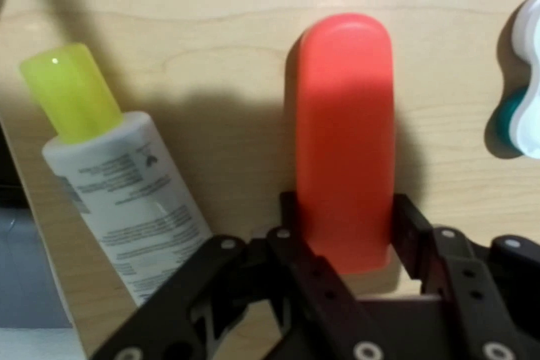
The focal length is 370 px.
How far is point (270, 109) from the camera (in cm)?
15.2
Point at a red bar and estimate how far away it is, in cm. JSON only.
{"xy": [345, 129], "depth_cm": 14.1}
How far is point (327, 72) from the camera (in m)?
0.133
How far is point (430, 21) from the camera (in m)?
0.143
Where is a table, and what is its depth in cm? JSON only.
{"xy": [237, 29], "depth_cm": 13.9}
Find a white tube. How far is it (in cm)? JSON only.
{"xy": [130, 209], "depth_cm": 13.9}
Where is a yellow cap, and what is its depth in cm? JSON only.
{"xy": [75, 95], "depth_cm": 12.2}
